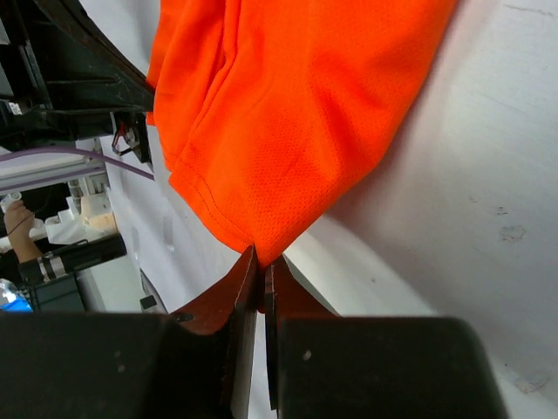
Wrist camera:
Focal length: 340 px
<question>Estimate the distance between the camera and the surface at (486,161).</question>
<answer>0.10 metres.</answer>
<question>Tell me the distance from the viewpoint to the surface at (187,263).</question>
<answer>0.45 metres.</answer>
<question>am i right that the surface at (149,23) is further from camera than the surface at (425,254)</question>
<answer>Yes.</answer>
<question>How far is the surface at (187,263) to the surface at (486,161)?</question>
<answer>0.40 metres.</answer>
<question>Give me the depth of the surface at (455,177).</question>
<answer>0.11 metres.</answer>
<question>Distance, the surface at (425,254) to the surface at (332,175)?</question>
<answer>0.05 metres.</answer>
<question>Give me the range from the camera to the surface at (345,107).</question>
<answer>0.12 metres.</answer>
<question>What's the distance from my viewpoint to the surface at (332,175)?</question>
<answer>0.12 metres.</answer>
